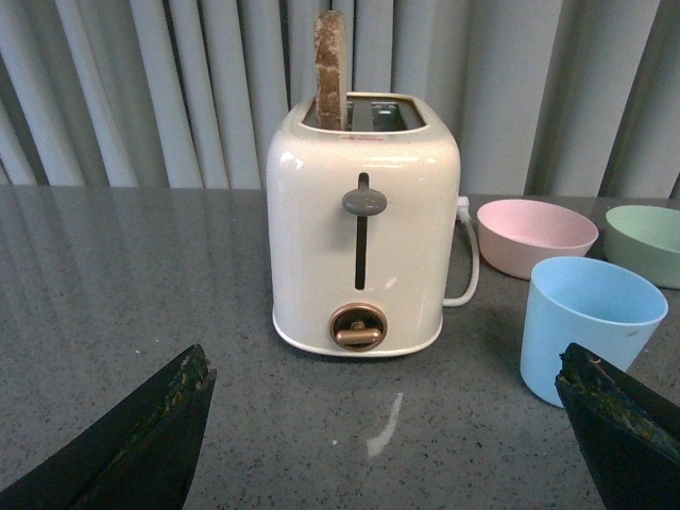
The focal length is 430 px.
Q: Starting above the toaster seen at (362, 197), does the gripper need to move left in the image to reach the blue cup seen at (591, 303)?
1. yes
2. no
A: 2
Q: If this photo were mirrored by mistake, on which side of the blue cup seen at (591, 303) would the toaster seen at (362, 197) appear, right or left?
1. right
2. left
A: 1
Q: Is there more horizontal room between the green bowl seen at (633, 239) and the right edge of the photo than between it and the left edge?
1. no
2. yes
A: 1
